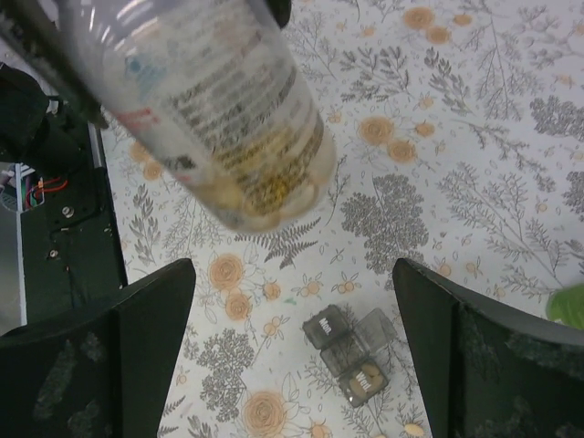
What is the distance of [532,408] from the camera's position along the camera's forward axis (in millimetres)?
64

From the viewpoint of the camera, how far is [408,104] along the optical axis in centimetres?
42.6

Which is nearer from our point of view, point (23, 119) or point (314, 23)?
point (23, 119)

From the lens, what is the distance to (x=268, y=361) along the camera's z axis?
35.3cm

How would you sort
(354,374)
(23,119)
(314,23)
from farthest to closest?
1. (314,23)
2. (23,119)
3. (354,374)

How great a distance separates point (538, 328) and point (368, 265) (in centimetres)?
29.3

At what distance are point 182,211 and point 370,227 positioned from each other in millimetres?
222

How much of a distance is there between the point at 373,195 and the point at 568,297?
0.195 m

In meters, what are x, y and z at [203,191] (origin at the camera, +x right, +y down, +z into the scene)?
(-0.027, -0.009, 0.105)

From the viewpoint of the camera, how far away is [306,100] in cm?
10.2

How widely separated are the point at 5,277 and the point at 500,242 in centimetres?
57.5

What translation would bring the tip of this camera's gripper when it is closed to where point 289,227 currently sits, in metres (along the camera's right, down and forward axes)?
(-0.005, -0.014, 0.249)

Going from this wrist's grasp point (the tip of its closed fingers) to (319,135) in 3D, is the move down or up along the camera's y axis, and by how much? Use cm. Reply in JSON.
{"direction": "up", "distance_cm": 4.6}

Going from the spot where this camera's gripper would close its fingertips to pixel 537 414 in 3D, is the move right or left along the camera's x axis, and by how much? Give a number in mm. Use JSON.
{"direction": "right", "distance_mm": 46}

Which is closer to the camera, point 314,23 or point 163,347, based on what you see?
point 163,347

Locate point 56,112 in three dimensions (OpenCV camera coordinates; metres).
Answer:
(-0.346, -0.159, 0.511)

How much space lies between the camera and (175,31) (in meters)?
0.073

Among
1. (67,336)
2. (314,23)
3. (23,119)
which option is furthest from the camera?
(314,23)

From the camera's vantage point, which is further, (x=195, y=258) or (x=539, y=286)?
(x=195, y=258)

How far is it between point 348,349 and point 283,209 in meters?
0.253

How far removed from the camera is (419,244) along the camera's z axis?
0.366 meters

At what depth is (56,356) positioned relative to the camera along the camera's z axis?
6.6 centimetres

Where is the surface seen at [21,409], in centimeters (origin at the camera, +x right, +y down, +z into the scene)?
(-4.7, 3.2, 6.0)

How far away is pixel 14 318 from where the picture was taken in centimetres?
41.9

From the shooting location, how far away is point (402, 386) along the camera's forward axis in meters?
0.324

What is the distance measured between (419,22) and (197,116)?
1.606 ft

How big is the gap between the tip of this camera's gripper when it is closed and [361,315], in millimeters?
226
